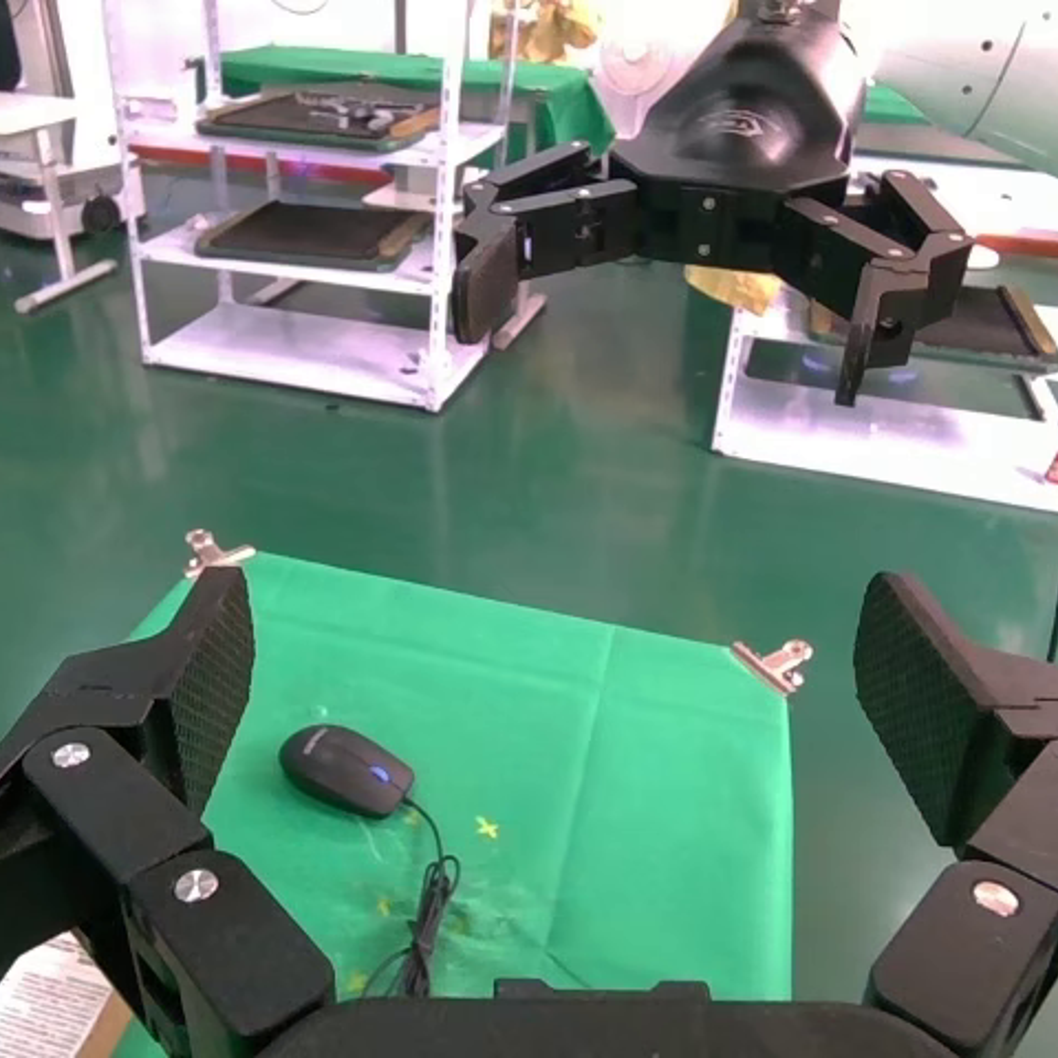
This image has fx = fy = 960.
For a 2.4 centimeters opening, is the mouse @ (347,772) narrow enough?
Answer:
No
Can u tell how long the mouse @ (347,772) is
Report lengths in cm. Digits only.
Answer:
9.5
